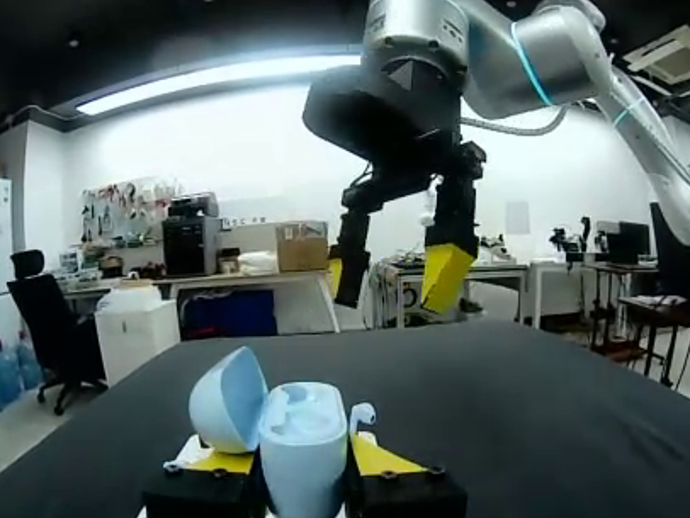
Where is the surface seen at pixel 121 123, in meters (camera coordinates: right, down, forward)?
(-2.241, -1.492, 3.001)

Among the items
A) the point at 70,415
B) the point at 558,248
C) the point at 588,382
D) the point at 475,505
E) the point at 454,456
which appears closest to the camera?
the point at 475,505

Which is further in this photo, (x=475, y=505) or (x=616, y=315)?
(x=616, y=315)

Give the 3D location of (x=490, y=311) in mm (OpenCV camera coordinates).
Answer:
(1358, 456, 3121)

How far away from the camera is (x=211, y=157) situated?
303.9 cm

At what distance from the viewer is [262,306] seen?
272.7cm

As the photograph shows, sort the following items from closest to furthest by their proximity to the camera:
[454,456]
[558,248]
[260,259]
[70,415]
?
[454,456], [70,415], [260,259], [558,248]

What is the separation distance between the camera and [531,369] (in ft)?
1.35

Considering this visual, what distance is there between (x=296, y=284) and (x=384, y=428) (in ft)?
9.08

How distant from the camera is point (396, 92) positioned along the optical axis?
21.9 centimetres

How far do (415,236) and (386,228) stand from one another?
10.26 inches

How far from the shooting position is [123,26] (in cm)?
236.5

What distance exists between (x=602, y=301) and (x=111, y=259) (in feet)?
15.29

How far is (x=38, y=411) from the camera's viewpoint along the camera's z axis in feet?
5.23

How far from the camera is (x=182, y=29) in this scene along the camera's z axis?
2495mm

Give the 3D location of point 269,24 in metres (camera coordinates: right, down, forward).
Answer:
(-0.582, -2.048, 2.566)

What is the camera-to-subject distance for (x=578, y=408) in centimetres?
28.9

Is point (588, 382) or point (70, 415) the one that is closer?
point (588, 382)

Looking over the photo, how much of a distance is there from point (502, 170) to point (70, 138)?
14.824 ft

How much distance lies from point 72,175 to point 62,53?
54.56 inches

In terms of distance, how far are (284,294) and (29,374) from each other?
7.639 feet

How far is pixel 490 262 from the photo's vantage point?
239.2cm

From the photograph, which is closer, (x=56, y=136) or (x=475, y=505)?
(x=475, y=505)
